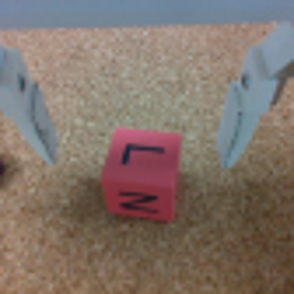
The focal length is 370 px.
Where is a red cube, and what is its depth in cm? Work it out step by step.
Position in the image: (141, 176)
Edge pixels: (135, 216), (145, 129)
Size in the image = √((145 - 135)² + (216 - 129)²) = 88 px
Real size ≈ 4.5 cm
Distance from the camera = focal length · real size / size in the image = 370 · 4.5 / 88 = 18.9 cm
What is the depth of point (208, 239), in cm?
18.8
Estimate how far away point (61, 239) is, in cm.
19.1
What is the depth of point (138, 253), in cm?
18.5
